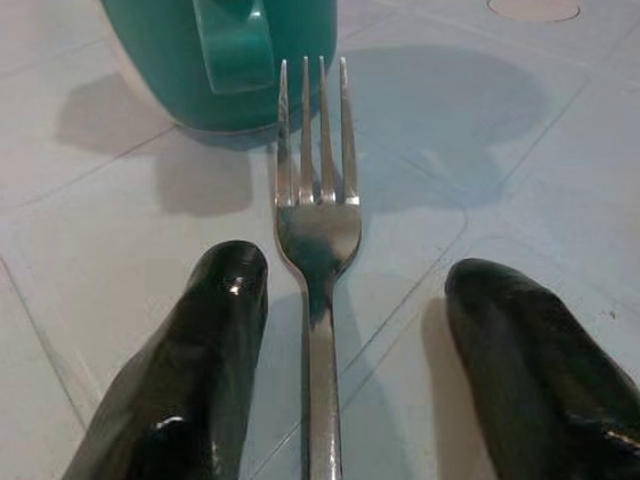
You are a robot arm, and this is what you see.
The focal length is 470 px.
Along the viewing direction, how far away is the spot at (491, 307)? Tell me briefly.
Estimated at 8.8cm.

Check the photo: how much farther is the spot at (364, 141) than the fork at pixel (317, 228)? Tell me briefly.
By about 3.5cm.

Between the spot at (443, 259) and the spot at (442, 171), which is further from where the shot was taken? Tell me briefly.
The spot at (442, 171) is deeper.

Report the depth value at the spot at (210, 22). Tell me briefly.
Roughly 9.6cm.

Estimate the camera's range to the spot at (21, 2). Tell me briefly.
Its depth is about 29.1cm.

